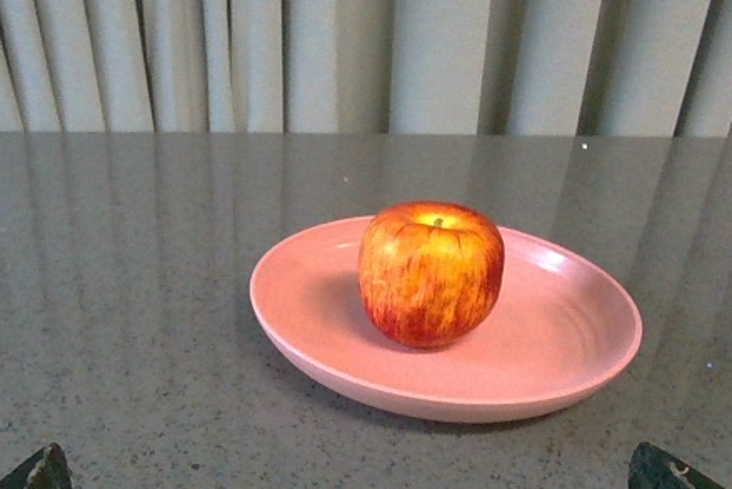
In the picture, would the round red-and-yellow streaked apple be moved right or left to get to the plate near (562,332)? Answer: right
Up or down: where is the plate near (562,332) in the image relative to the round red-and-yellow streaked apple? Answer: down
Would advancing the gripper 33 cm along its pointing direction carry the fingertips beyond the point level with the plate near (562,332)? Answer: Yes.
Is a 12 cm forward movement of the gripper going to undershoot the round red-and-yellow streaked apple with the fingertips? Answer: Yes.
